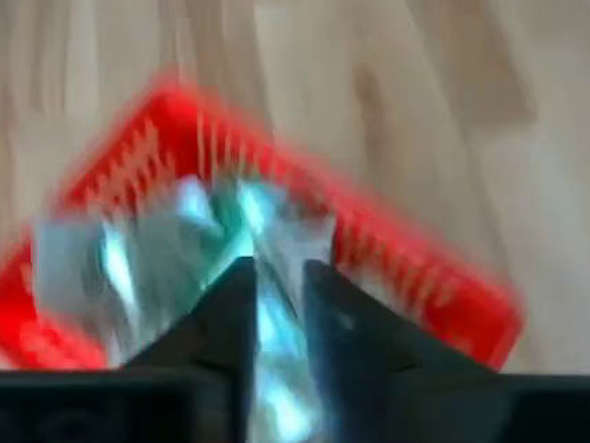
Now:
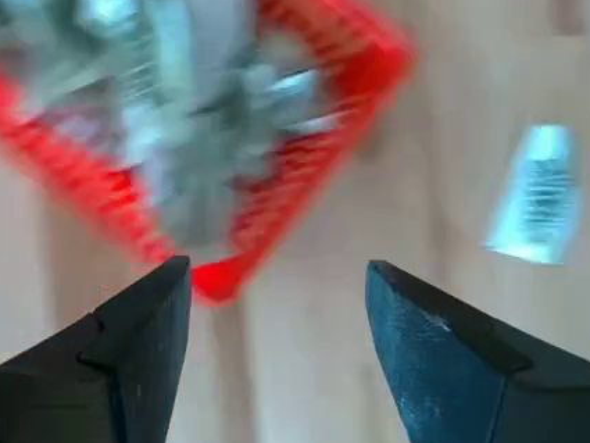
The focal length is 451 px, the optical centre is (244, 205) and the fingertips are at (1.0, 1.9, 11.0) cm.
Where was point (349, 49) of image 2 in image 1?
[440, 300]
